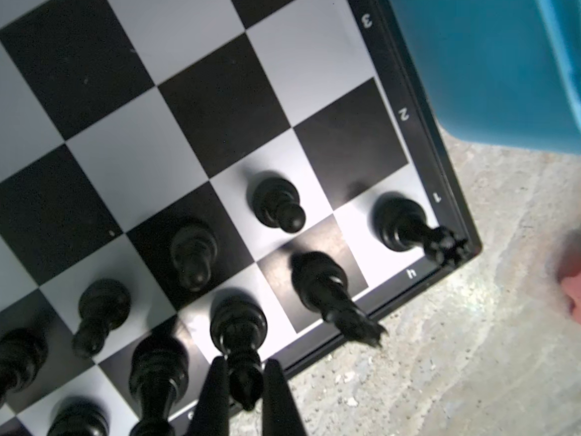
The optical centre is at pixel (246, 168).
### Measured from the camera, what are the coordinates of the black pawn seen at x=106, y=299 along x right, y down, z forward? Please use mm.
[-42, 35, 104]

